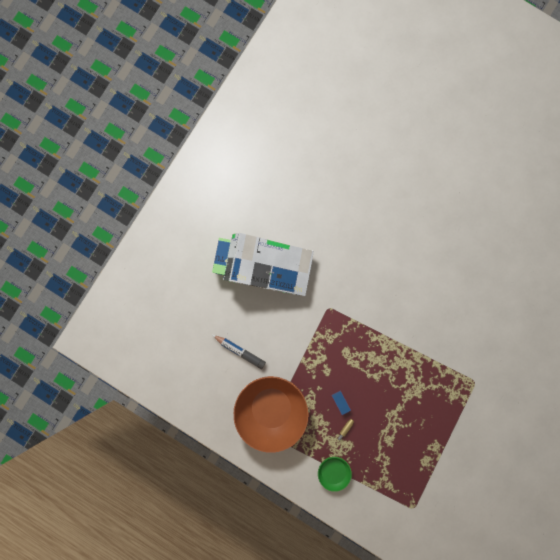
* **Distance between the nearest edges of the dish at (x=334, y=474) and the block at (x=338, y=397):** 7cm
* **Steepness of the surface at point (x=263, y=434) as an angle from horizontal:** 45°
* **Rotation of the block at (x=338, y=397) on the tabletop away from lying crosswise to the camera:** 62°
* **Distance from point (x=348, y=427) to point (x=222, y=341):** 27cm
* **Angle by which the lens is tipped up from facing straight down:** 3°
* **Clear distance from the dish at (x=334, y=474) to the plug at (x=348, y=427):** 3cm
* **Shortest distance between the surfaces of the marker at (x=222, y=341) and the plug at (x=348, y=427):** 18cm
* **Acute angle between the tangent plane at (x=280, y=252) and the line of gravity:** 66°
